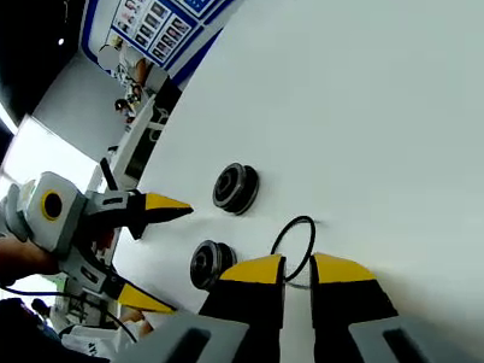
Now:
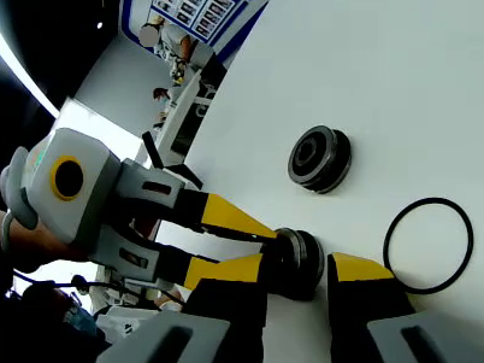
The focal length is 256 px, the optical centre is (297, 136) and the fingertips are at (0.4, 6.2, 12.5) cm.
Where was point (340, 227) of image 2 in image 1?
[248, 240]
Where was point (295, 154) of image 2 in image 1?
[217, 185]
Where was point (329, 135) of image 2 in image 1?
[240, 170]
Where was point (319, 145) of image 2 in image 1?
[233, 177]
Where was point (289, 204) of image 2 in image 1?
[214, 223]
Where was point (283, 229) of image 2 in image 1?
[207, 242]
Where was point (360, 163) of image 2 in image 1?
[267, 190]
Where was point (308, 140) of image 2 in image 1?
[226, 174]
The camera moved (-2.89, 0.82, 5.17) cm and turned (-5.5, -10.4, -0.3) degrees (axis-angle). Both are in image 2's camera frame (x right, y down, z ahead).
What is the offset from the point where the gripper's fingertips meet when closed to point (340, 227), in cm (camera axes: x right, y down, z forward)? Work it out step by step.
In image 1: (248, 240)
Lens distortion: too large to triangulate
Depth ≈ 13.8 cm
Right of the camera ≈ 2.4 cm
Down from the camera ≈ 5.2 cm
From the fingertips = (right, down, depth) - fingertips = (2.4, 5.2, 13.8) - (0.4, 6.2, 12.5) = (2.0, -1.0, 1.3) cm
Would the fingertips close on that exact spot? maybe
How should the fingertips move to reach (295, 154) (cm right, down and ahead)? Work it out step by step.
In image 1: (217, 185)
Lens distortion: too large to triangulate
Depth ≈ 17.3 cm
Right of the camera = (x - centre x) * depth / focal length = (295 - 297) * 17.3 / 256 = -0.1 cm
Down from the camera = (y - centre y) * depth / focal length = (154 - 136) * 17.3 / 256 = 1.2 cm
From the fingertips = (right, down, depth) - fingertips = (-0.1, 1.2, 17.3) - (0.4, 6.2, 12.5) = (-0.5, -5.0, 4.8) cm
Would the fingertips close on that exact spot? no
